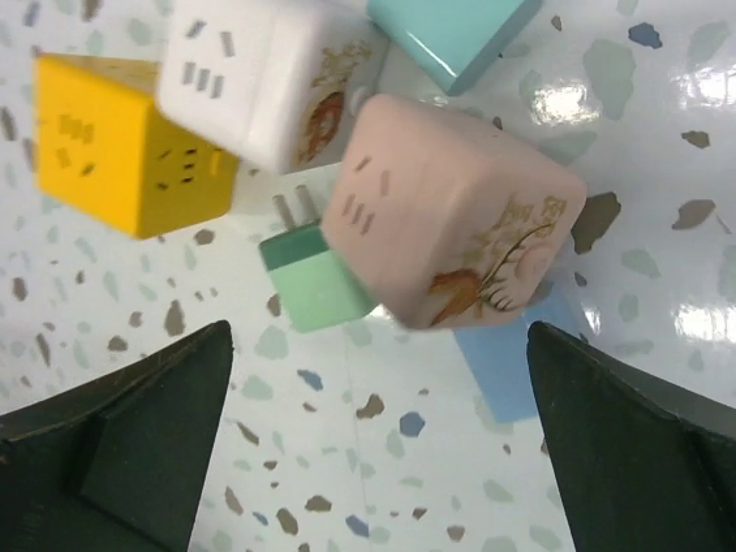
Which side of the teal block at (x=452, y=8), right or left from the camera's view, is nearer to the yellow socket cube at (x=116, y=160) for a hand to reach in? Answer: left
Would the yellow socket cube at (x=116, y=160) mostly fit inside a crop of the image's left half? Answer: yes
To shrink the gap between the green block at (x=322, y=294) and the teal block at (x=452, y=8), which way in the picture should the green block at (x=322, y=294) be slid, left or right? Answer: right
